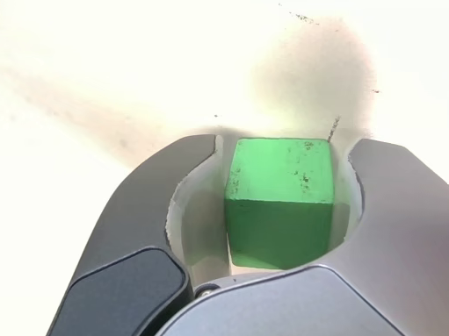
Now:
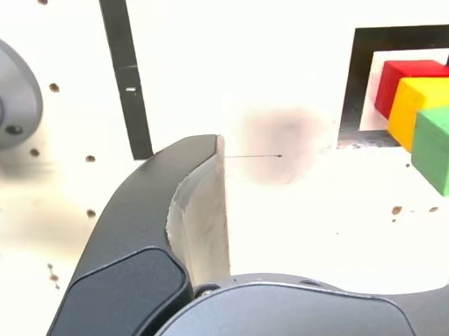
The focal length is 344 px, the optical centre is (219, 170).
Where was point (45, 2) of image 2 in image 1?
out of view
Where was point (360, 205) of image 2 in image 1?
[398, 126]
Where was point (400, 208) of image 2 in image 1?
out of view
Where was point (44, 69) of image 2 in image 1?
out of view
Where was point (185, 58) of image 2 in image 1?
out of view
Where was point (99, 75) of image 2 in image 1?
out of view
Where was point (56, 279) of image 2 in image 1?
out of view
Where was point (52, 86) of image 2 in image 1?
out of view
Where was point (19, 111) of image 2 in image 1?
out of view
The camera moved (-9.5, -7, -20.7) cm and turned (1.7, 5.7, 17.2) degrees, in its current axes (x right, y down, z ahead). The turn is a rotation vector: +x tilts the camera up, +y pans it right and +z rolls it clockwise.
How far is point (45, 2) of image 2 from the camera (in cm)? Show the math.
Match in image 1: out of view, so can't triangulate
Depth by eye: about 24.8 cm
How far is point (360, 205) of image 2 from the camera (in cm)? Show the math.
Match in image 1: (398, 126)
Lens distortion: small
With the camera's turn undone = (398, 126) rotated by (-1.7, -5.7, -17.2) degrees = (338, 94)
Parallax in y = 94 - 205 = -111 px
Pixels from centre = 94 - 170 = -76 px
Depth = (focal length * move down - pixels from centre * move ahead) / parallax = (344 * (-7) - (-76) * (-20.7)) / (-111) = (-2408 - 1573.2) / (-111) = -3981.2 / (-111) = 35.9 cm
